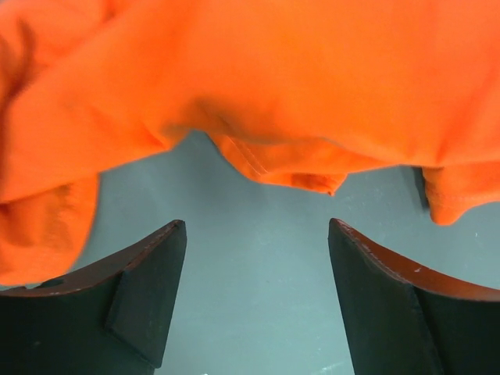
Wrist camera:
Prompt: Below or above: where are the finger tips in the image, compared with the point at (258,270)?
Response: Above.

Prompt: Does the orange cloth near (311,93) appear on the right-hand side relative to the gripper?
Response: Yes.

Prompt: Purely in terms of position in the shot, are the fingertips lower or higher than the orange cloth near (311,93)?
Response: Lower.

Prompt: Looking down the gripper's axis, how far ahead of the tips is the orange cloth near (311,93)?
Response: 36 mm.

